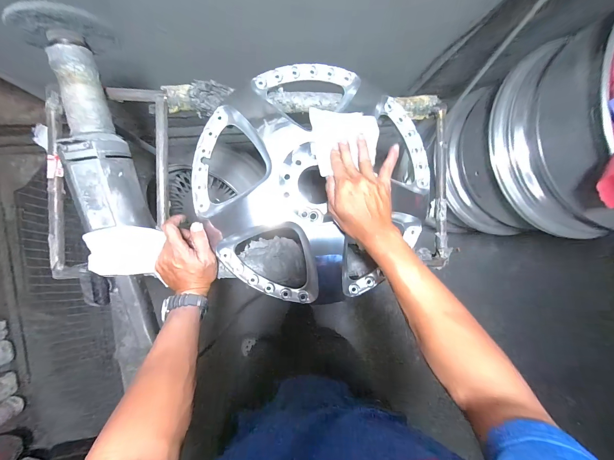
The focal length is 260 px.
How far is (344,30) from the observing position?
70.2 cm

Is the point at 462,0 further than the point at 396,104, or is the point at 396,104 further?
the point at 462,0

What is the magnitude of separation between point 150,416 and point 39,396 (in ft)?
4.223

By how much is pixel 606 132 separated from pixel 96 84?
805mm

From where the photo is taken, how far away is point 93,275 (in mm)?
419

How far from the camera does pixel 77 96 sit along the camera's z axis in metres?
0.395

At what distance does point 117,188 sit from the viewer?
0.402 metres

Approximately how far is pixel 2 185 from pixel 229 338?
1.087 metres

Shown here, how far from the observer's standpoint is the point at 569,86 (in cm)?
47.0

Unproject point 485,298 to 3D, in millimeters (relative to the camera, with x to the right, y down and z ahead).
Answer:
(927, 356, 1349)

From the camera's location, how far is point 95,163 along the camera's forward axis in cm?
38.5

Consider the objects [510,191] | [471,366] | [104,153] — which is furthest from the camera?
[510,191]

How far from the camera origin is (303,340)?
107.1cm

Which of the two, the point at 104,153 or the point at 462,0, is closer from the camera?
the point at 104,153

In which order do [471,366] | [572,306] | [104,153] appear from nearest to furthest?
[471,366] < [104,153] < [572,306]

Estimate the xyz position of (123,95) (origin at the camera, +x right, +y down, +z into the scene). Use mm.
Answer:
(-320, -234, 454)

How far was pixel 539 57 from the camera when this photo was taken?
0.561 m

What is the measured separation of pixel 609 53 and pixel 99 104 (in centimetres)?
80.4

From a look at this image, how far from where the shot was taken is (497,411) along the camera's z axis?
25.6 cm

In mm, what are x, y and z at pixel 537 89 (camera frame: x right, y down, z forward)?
(482, -294, 545)

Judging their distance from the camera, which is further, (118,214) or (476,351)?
(118,214)

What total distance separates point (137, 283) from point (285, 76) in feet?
1.433

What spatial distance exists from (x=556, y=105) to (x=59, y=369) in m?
1.834
